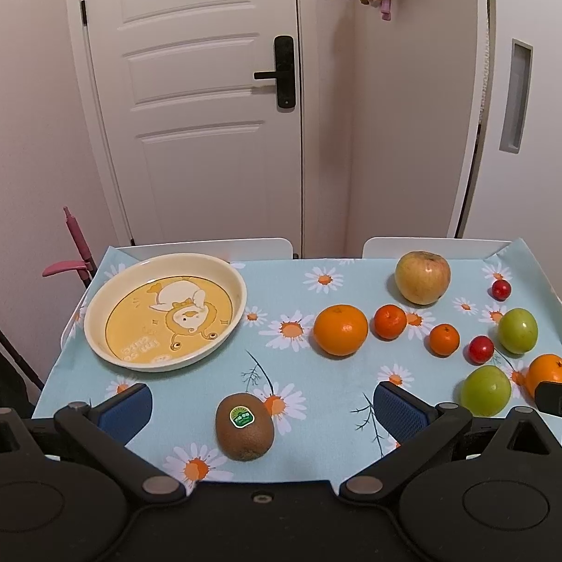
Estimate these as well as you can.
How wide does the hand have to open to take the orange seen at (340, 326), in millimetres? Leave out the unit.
55
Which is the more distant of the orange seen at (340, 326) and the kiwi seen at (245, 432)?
orange
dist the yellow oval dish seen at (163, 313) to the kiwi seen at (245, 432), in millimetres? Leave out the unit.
214
